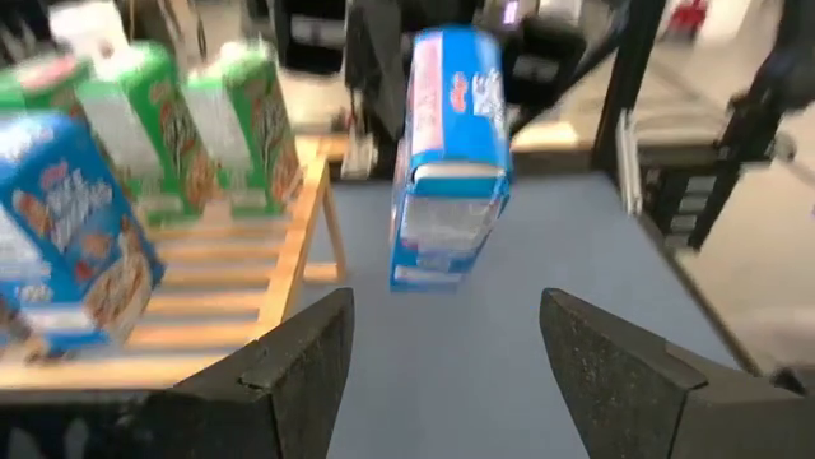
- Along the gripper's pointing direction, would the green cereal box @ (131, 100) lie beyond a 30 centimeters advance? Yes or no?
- No.
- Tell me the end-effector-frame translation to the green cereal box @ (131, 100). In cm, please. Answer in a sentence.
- In the end effector's own frame, reaching the green cereal box @ (131, 100) takes a move of 20.7 centimeters left, 4.5 centimeters up and 20.4 centimeters forward.
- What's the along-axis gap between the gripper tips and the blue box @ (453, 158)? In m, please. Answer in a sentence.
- Only counting the approach direction, the blue box @ (453, 158) is forward of the fingertip plane by 0.045 meters.
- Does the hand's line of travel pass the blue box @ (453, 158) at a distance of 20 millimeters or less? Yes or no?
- No.
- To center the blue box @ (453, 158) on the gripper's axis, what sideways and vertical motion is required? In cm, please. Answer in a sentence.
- To center the blue box @ (453, 158) on the tool axis, the gripper moves 0.4 centimeters right and 3.1 centimeters up.
